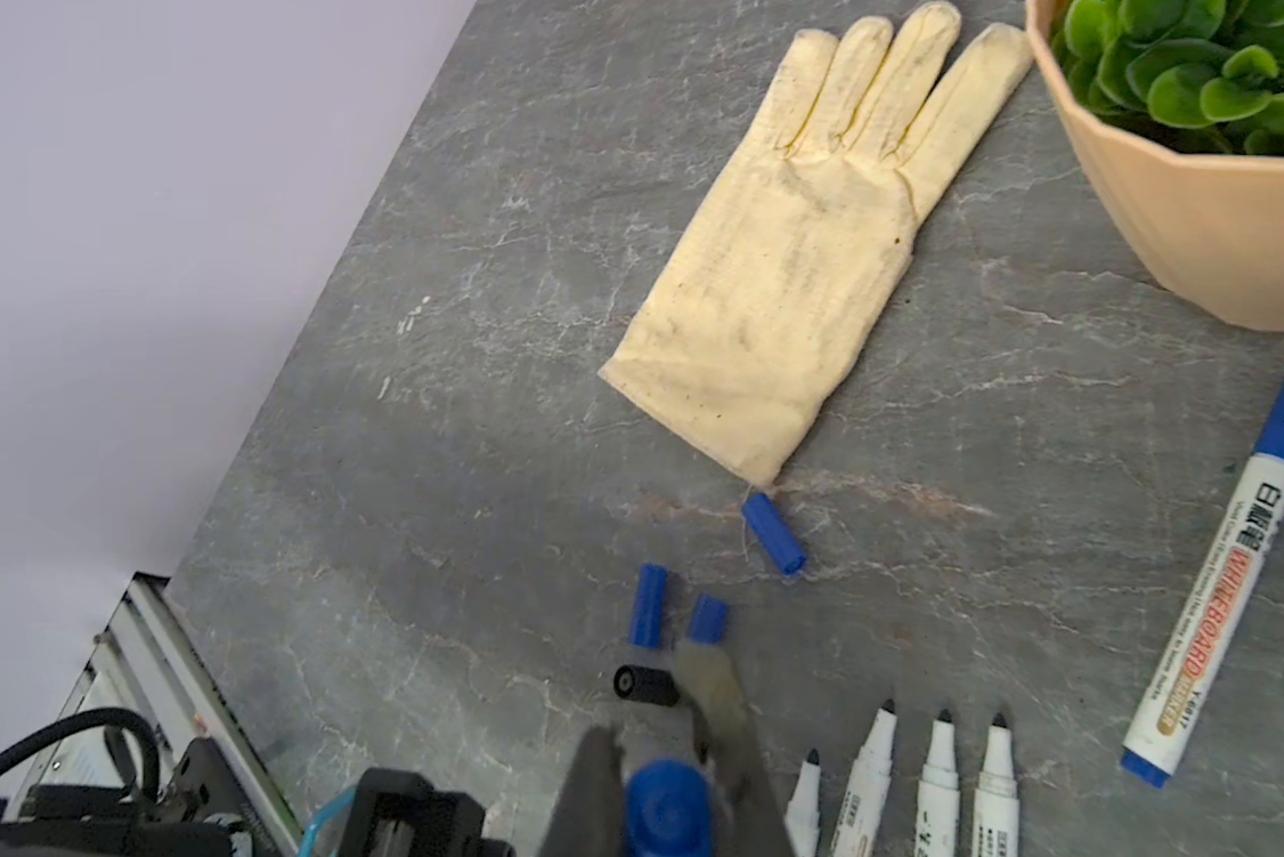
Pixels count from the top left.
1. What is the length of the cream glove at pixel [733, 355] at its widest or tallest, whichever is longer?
9.7in
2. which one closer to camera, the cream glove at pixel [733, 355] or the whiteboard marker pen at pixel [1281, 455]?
The whiteboard marker pen
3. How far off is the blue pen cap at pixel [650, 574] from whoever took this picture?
14.3in
